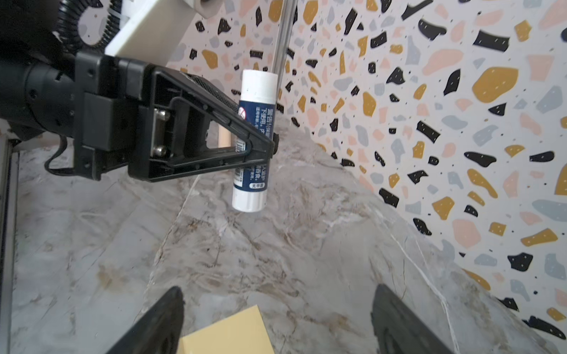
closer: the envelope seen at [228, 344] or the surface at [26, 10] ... the surface at [26, 10]
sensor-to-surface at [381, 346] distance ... 3.6 inches
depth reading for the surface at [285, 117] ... 34.4 inches
